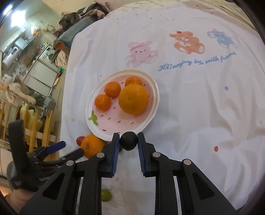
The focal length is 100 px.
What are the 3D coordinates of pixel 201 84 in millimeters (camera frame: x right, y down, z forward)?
(162, -57, 181)

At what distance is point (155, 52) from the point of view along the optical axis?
27.6 cm

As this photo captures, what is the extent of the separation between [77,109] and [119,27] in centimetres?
45.3

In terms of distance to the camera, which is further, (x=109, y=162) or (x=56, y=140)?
(x=56, y=140)

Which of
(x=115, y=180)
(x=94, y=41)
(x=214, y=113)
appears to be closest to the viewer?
(x=214, y=113)

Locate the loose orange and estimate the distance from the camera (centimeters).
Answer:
(90, 146), 19.9 centimeters

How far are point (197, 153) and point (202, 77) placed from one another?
0.170m

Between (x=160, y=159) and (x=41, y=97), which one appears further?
(x=41, y=97)

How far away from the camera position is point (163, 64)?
9.58 inches

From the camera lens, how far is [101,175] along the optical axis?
63 millimetres

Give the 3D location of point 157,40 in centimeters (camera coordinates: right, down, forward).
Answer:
(10.2, -24.8, 29.3)

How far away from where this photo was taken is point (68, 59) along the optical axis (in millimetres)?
671

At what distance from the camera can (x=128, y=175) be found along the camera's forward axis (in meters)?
0.176

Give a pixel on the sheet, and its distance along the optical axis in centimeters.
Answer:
(199, 99), 17.4 centimeters

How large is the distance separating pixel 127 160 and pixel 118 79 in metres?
0.216

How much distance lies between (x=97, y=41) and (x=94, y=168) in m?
0.590

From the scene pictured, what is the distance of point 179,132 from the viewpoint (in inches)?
6.76

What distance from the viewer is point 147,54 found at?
288 mm

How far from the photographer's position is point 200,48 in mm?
208
